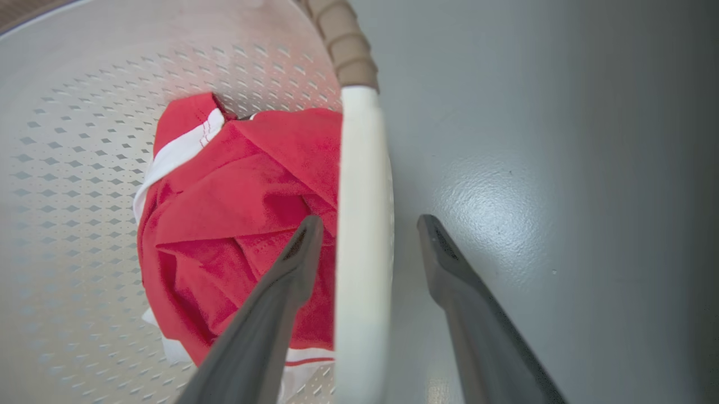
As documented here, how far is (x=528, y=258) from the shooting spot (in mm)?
193

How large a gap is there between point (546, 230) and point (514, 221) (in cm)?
2.1

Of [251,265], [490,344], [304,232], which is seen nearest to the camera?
[490,344]

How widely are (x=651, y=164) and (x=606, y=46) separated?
0.280 feet

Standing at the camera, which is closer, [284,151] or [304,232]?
[304,232]

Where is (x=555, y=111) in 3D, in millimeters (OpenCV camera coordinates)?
(137, -63, 188)

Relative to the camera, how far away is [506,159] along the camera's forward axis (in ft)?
0.648

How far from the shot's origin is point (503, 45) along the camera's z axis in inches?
7.81

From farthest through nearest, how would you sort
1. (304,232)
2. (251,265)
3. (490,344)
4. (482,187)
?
(482,187)
(251,265)
(304,232)
(490,344)

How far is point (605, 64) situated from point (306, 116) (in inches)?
8.08

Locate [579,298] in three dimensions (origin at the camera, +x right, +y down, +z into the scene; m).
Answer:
(0.151, 0.067, 0.182)

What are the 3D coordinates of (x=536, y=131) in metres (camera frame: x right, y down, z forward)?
(0.126, -0.050, 0.192)

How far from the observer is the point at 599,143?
0.180m

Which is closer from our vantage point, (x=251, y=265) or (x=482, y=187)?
(x=251, y=265)

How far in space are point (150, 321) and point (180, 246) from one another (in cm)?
12.7

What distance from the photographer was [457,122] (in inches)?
8.11

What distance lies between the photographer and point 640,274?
17.1 centimetres

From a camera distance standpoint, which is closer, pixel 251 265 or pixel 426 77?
pixel 251 265

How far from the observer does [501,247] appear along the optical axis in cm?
19.8

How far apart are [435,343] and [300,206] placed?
0.476 feet

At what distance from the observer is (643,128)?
0.172 metres

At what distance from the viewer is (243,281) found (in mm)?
157

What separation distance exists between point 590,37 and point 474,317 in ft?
0.740
